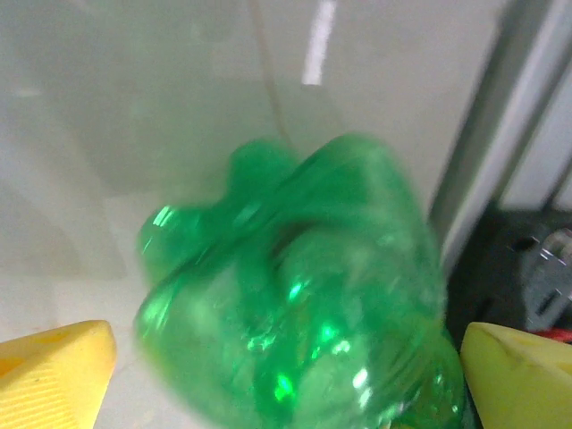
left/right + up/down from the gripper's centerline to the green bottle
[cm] Shift it 0.0 cm to the right and 1.0 cm up.
